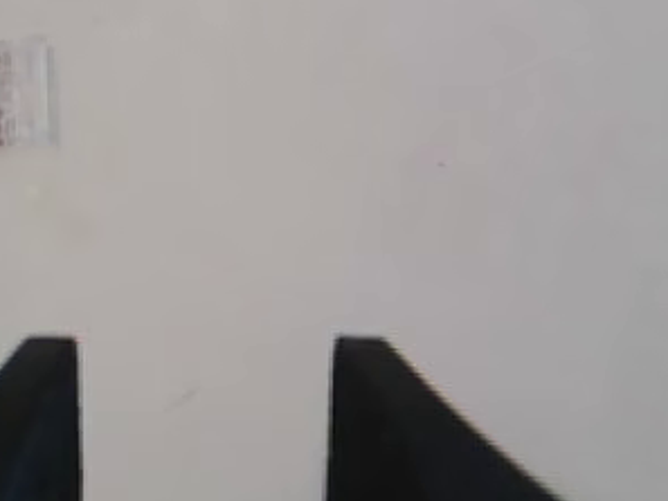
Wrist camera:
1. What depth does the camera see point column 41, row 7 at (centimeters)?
approximately 37.8 centimeters
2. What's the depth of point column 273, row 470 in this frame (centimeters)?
approximately 32.9 centimeters
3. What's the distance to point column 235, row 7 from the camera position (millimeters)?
approximately 389 millimeters
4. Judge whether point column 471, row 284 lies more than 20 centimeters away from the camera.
yes
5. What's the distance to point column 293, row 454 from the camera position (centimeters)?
approximately 33.2 centimeters
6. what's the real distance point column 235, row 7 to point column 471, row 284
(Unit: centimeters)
approximately 12.9 centimeters
